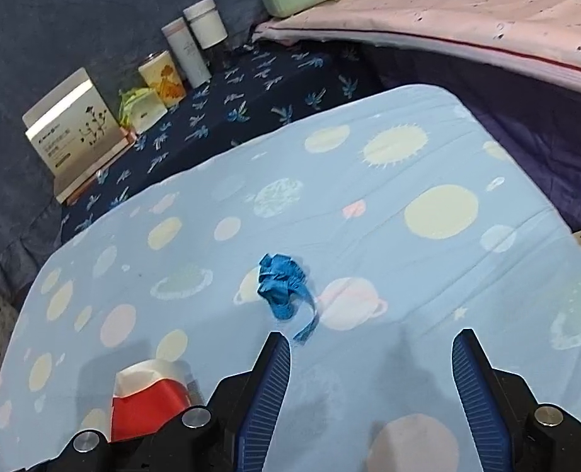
<question>which one is more distant the surface at (x=356, y=345) or the surface at (x=79, y=43)</question>
<answer>The surface at (x=79, y=43) is deeper.</answer>
<question>Need depth of the surface at (x=247, y=322) from the camera. Roughly is fine.</question>
<answer>About 0.28 metres from the camera.</answer>
<question>distance from camera to the surface at (x=540, y=469)? Roughly is fine.</question>
<answer>0.06 metres.</answer>
<question>Please report the distance between the lens and the surface at (x=475, y=110). Roughly is fine.</question>
<answer>Its depth is about 0.65 metres.</answer>
<question>Tell me how far into the scene the surface at (x=341, y=156) sits, measured from the camera. Roughly is fine.</question>
<answer>It's about 0.37 metres away.</answer>
<question>How far into the scene is the surface at (x=59, y=293), counting from the camera? Roughly is fine.</question>
<answer>Roughly 0.47 metres.</answer>
<question>Give the 3D distance separating the surface at (x=247, y=322) and the surface at (x=341, y=156). Roughly is fine.</question>
<answer>roughly 0.19 metres</answer>
<question>Determine the distance from the surface at (x=356, y=345) to the surface at (x=540, y=469). Roughly is fine.</question>
<answer>Roughly 0.17 metres.</answer>
